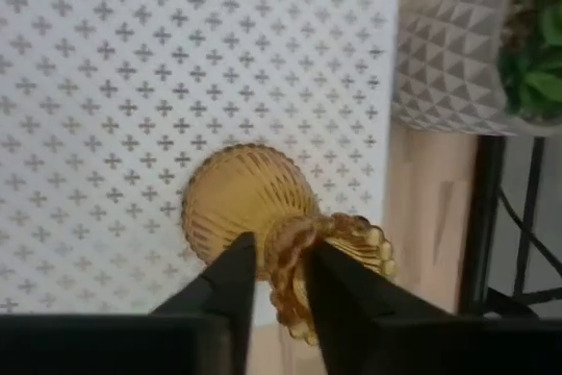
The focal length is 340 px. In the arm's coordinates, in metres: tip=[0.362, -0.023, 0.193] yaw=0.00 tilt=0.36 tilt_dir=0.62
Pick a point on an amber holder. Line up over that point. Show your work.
Amber holder: pixel (249, 194)
Spot straight below the gripper: (280, 246)
Error right in the image ≈ -0.001 m
Error up in the image ≈ 0.012 m
Image right, in the arm's axes = (cos(yaw), sin(yaw)) = (cos(0.00), sin(0.00)) = (1.000, 0.000)
Image up, in the arm's axes = (-sin(yaw), cos(yaw)) = (0.000, 1.000)
Move = error right × image right + error up × image up = -0.001 × (1.000, 0.000) + 0.012 × (0.000, 1.000) = (-0.001, 0.012) m
New position = tip + move = (0.362, -0.023) + (-0.001, 0.012) = (0.361, -0.011) m
Distance to move = √((-0.001)² + 0.012²) = 0.012 m
Lined up before the move (within 0.02 m)? 0.012 < 0.02, so yes
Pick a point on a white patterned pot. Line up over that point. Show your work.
White patterned pot: pixel (450, 98)
Spot straight below the gripper: (280, 246)
Error right in the image ≈ 0.191 m
Error up in the image ≈ 0.067 m
Image right, in the arm's axes = (cos(yaw), sin(yaw)) = (cos(0.00), sin(0.00)) = (1.000, 0.000)
Image up, in the arm's axes = (-sin(yaw), cos(yaw)) = (0.000, 1.000)
Move = error right × image right + error up × image up = 0.191 × (1.000, 0.000) + 0.067 × (0.000, 1.000) = (0.191, 0.067) m
New position = tip + move = (0.362, -0.023) + (0.191, 0.067) = (0.553, 0.044) m
Distance to move = √(0.191² + 0.067²) = 0.202 m
Lined up before the move (within 0.02 m)? 0.202 ≥ 0.02, so no
